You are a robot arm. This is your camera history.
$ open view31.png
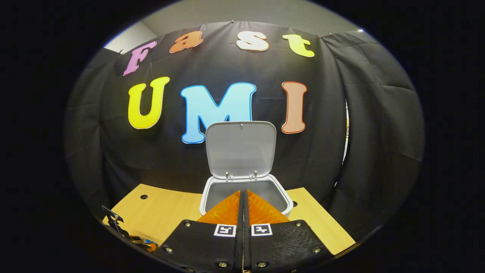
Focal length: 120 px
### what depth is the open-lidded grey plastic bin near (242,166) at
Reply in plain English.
The distance between the lens and the open-lidded grey plastic bin near (242,166) is 0.347 metres.

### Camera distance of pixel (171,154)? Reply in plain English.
From where the picture was taken, pixel (171,154) is about 0.534 metres away.

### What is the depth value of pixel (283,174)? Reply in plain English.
The estimated depth of pixel (283,174) from the camera is 0.621 metres.

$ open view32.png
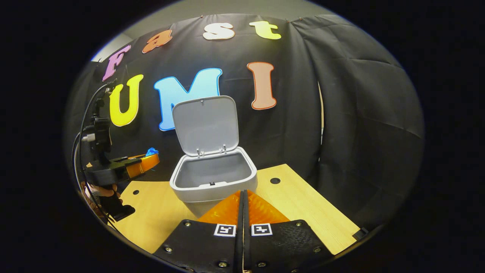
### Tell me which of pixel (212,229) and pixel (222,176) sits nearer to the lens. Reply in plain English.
Of pixel (212,229) and pixel (222,176), the one in front from the camera's view is pixel (212,229).

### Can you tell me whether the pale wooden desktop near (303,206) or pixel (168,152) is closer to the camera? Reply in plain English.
Weighing the pale wooden desktop near (303,206) against pixel (168,152) for camera distance, the nearer is the pale wooden desktop near (303,206).

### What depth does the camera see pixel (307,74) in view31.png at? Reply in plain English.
Pixel (307,74) in view31.png appears at a camera distance of 0.505 metres.

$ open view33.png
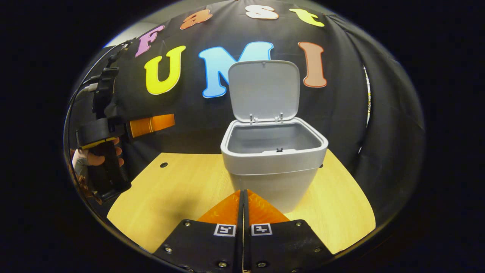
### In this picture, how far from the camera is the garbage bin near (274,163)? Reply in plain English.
Looking through the camera, the garbage bin near (274,163) is about 0.191 metres away.

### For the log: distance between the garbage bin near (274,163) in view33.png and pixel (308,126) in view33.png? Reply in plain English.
Measured in 3D, the distance from the garbage bin near (274,163) in view33.png to pixel (308,126) in view33.png is 0.151 metres.

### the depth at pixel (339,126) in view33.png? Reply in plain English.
The distance between the camera and pixel (339,126) in view33.png comes out to 0.540 metres.

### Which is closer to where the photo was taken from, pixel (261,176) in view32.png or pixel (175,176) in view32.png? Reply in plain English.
Between pixel (175,176) in view32.png and pixel (261,176) in view32.png, the nearer to the camera turns out to be pixel (175,176) in view32.png.

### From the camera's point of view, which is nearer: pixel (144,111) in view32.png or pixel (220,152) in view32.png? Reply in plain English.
Of pixel (144,111) in view32.png and pixel (220,152) in view32.png, the one in front from the camera's view is pixel (220,152) in view32.png.

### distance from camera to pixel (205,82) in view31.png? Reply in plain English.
The range from the camera to pixel (205,82) in view31.png is 0.479 metres.

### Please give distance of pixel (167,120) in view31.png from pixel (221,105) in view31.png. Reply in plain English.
The vector from pixel (167,120) in view31.png to pixel (221,105) in view31.png has a length of 0.284 metres.

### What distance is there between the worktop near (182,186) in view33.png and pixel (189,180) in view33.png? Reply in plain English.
Measured point to point, the worktop near (182,186) in view33.png and pixel (189,180) in view33.png are 0.049 metres apart.

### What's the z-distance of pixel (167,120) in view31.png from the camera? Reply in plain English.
Pixel (167,120) in view31.png has a depth from the camera of 0.495 metres.

